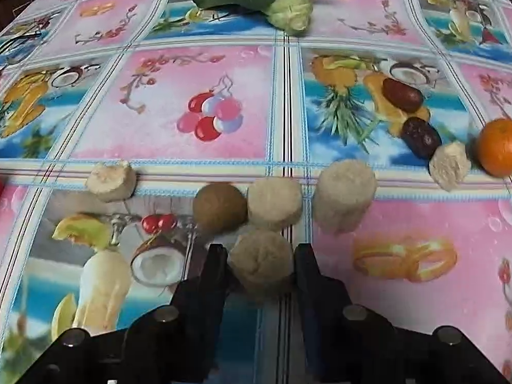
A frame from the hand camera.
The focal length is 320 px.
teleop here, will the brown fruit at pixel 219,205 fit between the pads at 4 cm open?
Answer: yes
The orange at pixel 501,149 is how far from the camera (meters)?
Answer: Approximately 0.138 m.
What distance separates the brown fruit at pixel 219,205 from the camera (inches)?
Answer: Depth: 5.0 in.
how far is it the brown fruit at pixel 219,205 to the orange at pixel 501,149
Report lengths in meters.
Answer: They're about 0.152 m apart.
